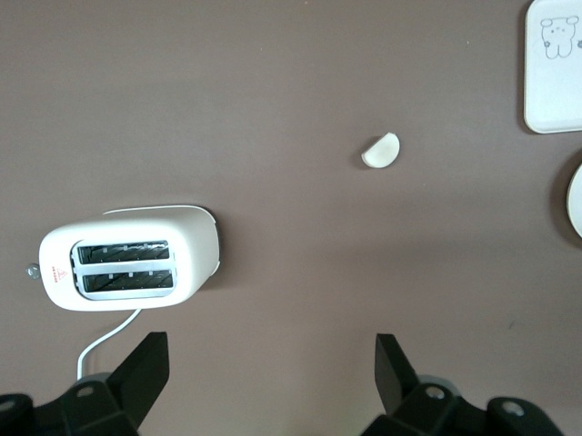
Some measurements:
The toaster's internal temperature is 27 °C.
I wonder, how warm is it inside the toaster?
27 °C
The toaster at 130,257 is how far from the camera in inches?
20.3 in
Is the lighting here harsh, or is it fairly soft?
Fairly soft, with gentle shadows
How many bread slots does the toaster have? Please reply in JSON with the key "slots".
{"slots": 2}
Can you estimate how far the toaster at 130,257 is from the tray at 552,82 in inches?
28.9 in
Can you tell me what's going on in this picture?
A white toaster and a small white half-round object sit on a plain brownish-grey surface, with parts of two other white items at the right edge and black gripper parts along the bottom.
